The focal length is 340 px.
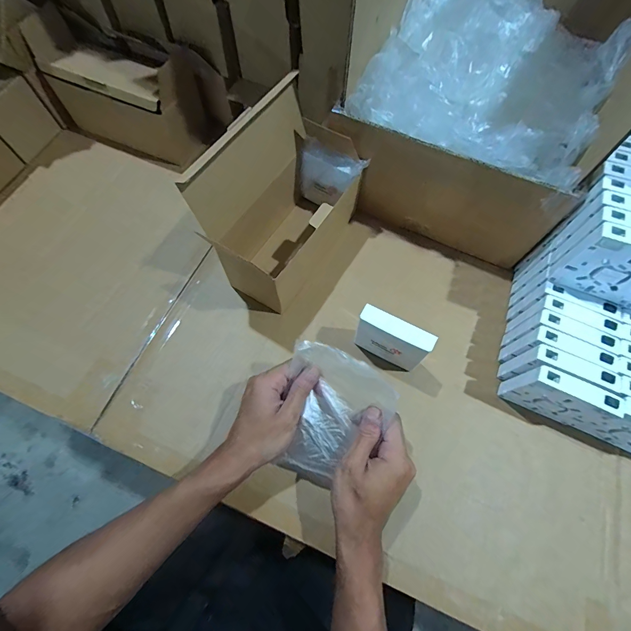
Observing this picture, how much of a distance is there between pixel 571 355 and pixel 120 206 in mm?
684

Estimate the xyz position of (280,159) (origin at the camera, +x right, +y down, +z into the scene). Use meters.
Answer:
(-0.046, -0.206, 0.448)

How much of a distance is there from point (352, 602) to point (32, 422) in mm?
1209

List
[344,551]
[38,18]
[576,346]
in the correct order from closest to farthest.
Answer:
[344,551] < [576,346] < [38,18]

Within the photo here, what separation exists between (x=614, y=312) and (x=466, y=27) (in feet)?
1.30

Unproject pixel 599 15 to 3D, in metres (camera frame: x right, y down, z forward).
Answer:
(0.378, -0.399, 0.453)

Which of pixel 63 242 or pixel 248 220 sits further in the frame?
pixel 63 242

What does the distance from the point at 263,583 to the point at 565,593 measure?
0.33 metres

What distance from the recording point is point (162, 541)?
32.1 centimetres

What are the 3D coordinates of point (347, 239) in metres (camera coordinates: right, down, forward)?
(0.050, -0.118, 0.529)

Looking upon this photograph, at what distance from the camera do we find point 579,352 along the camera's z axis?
1.208 feet

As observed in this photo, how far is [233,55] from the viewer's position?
501 mm

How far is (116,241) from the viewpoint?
0.59 meters

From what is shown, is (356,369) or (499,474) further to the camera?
(499,474)

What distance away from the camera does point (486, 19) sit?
44.1cm

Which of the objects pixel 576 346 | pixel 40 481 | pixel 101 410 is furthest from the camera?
pixel 40 481

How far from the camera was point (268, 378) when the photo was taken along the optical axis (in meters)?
0.35

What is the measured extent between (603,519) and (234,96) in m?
0.72

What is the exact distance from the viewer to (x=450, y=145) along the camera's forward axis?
384 millimetres

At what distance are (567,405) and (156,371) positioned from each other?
482 millimetres

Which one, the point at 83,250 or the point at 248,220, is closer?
the point at 248,220

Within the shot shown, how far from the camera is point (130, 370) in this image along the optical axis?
43.4cm

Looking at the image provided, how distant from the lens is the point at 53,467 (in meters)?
1.03
